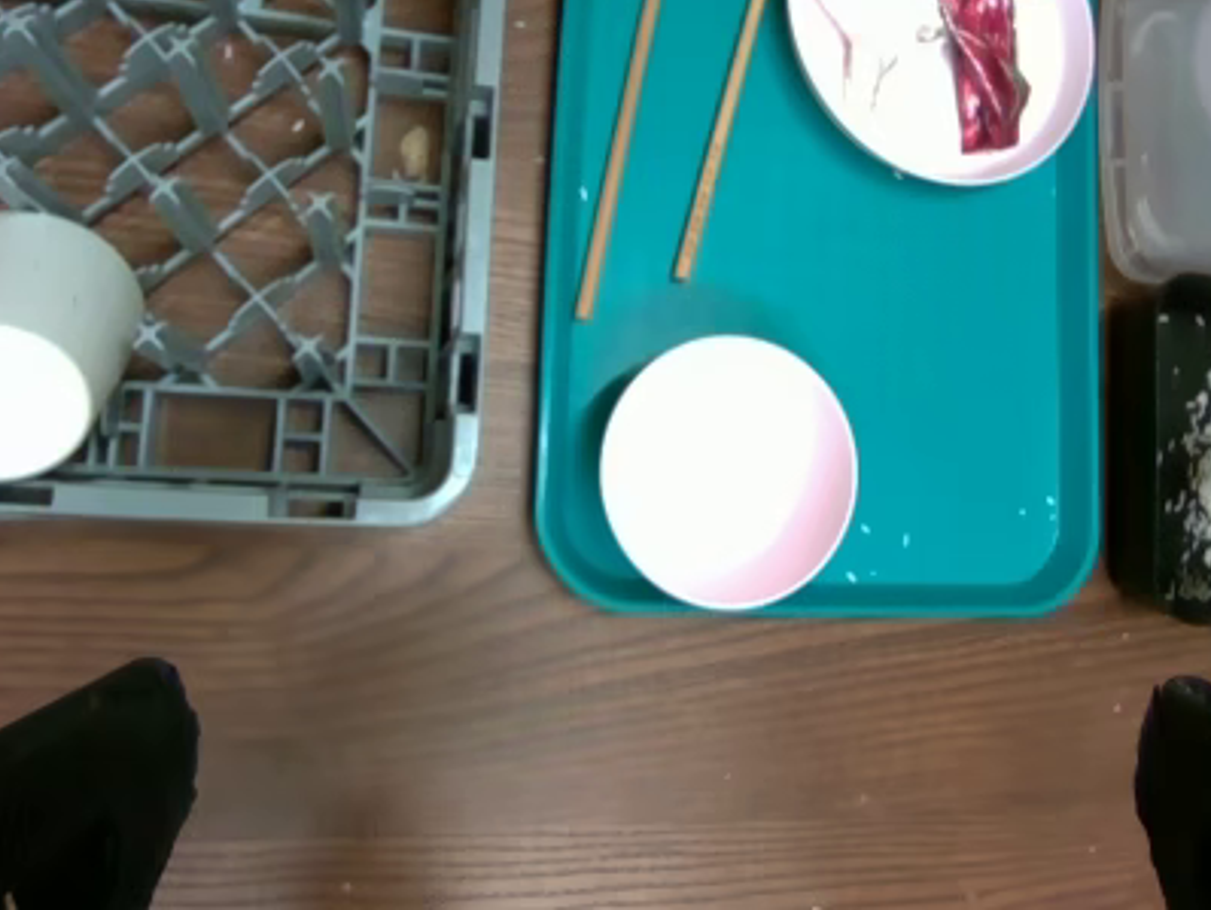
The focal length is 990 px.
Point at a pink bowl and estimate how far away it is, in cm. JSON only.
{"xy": [731, 439], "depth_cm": 46.4}
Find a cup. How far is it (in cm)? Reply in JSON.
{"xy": [28, 302], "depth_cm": 32.0}
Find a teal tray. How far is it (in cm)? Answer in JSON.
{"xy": [920, 284], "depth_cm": 52.8}
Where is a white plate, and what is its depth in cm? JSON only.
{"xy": [914, 132], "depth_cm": 53.0}
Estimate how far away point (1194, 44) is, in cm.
51.8
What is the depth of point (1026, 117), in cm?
54.4
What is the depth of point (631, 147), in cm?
49.1
